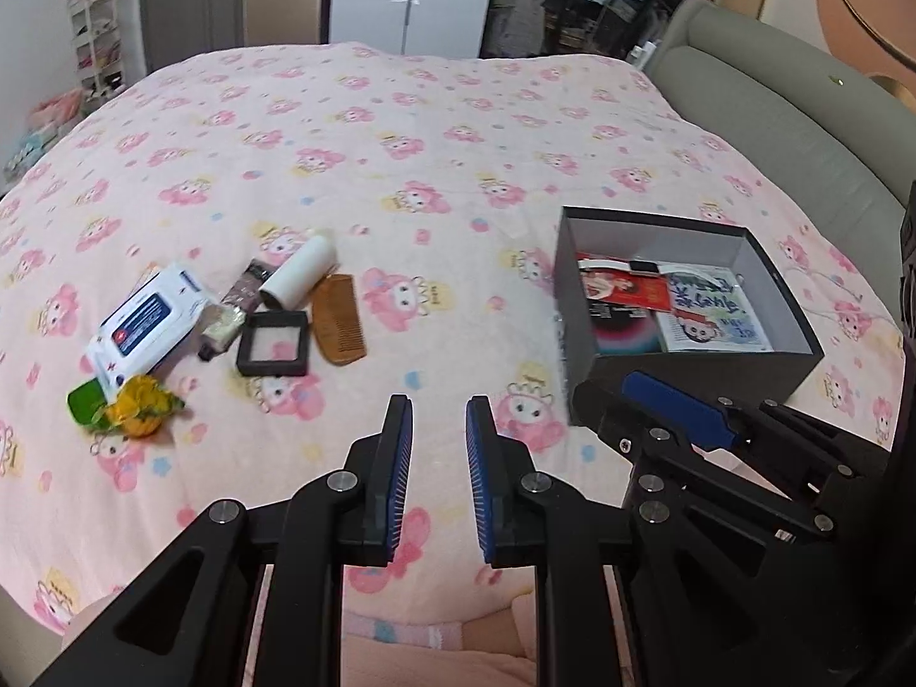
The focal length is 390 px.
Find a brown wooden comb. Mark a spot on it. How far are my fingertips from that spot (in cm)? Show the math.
Where the fingertips would meet: at (433, 410), depth ≈ 13.1 cm
Brown wooden comb: at (337, 328), depth ≈ 38.5 cm
Forward = object depth - fingertip depth = 38.5 - 13.1 = 25.4 cm
Right of the fingertips ≈ -9.8 cm
Down from the fingertips ≈ -1.5 cm
Total distance = √(forward² + right² + down²) = √(25.4² + (-9.8)² + (-1.5)²) = 27.3 cm
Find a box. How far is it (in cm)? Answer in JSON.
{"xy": [751, 377], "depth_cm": 28.9}
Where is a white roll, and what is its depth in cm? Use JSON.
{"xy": [298, 274], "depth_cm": 39.5}
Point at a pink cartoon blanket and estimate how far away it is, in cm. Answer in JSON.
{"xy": [442, 171], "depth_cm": 61.6}
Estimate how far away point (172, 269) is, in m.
0.364
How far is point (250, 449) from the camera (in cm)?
28.4
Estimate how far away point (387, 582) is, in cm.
25.0
